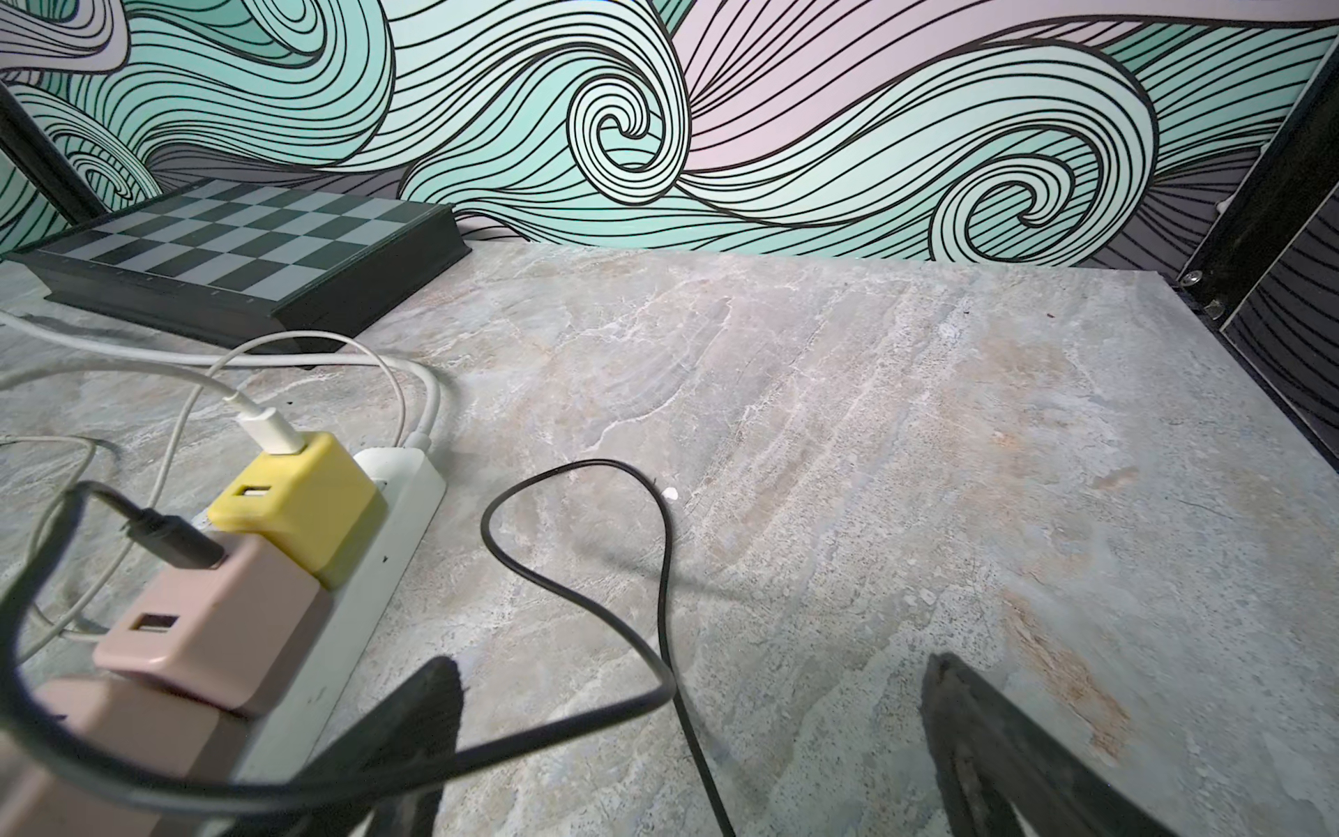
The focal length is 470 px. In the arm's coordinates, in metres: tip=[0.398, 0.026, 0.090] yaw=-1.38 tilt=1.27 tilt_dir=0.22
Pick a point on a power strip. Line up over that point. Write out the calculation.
Power strip: at (391, 536)
Going straight down, the gripper lands at: (703, 785)
Gap right in the image ~ -0.140 m
Gap up in the image ~ 0.084 m
Image right, in the arm's axes = (cos(yaw), sin(yaw)) = (cos(-1.38), sin(-1.38)) = (0.190, -0.982)
Image up, in the arm's axes = (-sin(yaw), cos(yaw)) = (0.982, 0.190)
Move = gap right * image right + gap up * image up = -0.140 * (0.190, -0.982) + 0.084 * (0.982, 0.190) = (0.056, 0.153) m
Goal = tip + move = (0.398, 0.026) + (0.056, 0.153) = (0.454, 0.179) m
Length of the move = sqrt(0.056**2 + 0.153**2) = 0.163 m
Already lined up (within 0.02 m)? 0.163 >= 0.02, so no
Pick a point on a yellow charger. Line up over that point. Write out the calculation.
Yellow charger: at (305, 492)
Going straight down, the gripper lands at: (703, 785)
Gap right in the image ~ -0.145 m
Gap up in the image ~ 0.072 m
Image right, in the arm's axes = (cos(yaw), sin(yaw)) = (cos(-1.38), sin(-1.38)) = (0.190, -0.982)
Image up, in the arm's axes = (-sin(yaw), cos(yaw)) = (0.982, 0.190)
Move = gap right * image right + gap up * image up = -0.145 * (0.190, -0.982) + 0.072 * (0.982, 0.190) = (0.043, 0.156) m
Goal = tip + move = (0.398, 0.026) + (0.043, 0.156) = (0.441, 0.182) m
Length of the move = sqrt(0.043**2 + 0.156**2) = 0.162 m
Already lined up (within 0.02 m)? 0.162 >= 0.02, so no
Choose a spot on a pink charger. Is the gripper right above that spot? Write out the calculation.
Pink charger: at (210, 622)
Going straight down, the gripper lands at: (703, 785)
Gap right in the image ~ -0.145 m
Gap up in the image ~ 0.026 m
Image right, in the arm's axes = (cos(yaw), sin(yaw)) = (cos(-1.38), sin(-1.38)) = (0.190, -0.982)
Image up, in the arm's axes = (-sin(yaw), cos(yaw)) = (0.982, 0.190)
Move = gap right * image right + gap up * image up = -0.145 * (0.190, -0.982) + 0.026 * (0.982, 0.190) = (-0.002, 0.147) m
Goal = tip + move = (0.398, 0.026) + (-0.002, 0.147) = (0.396, 0.173) m
Length of the move = sqrt((-0.002)**2 + 0.147**2) = 0.147 m
Lined up (within 0.02 m)? 0.147 >= 0.02, so no
